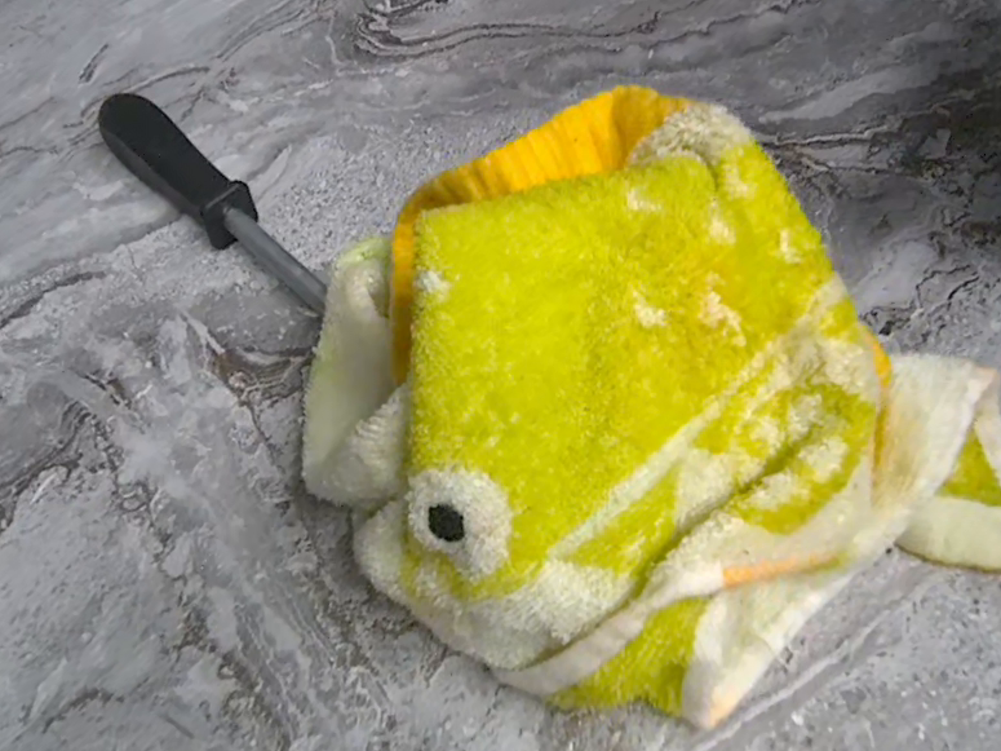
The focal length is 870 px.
(1) Across, is the yellow cloth bigger than 5 cm?
A) Yes
B) No
Solution: A
